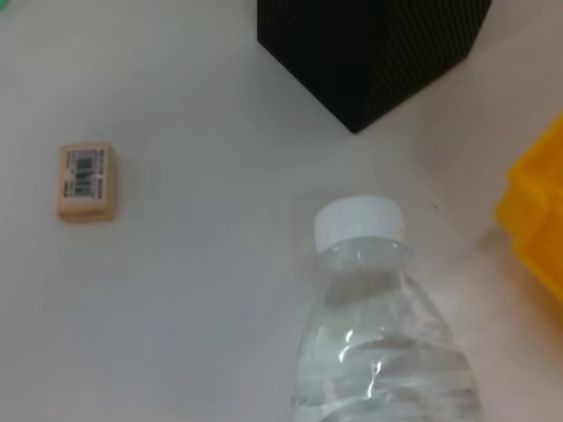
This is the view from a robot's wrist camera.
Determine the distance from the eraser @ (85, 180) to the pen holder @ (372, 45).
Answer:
12.4 cm
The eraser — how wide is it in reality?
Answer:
2.3 cm
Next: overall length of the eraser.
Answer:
3.3 cm
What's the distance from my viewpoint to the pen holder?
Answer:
22.6 cm
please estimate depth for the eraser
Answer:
25.0 cm
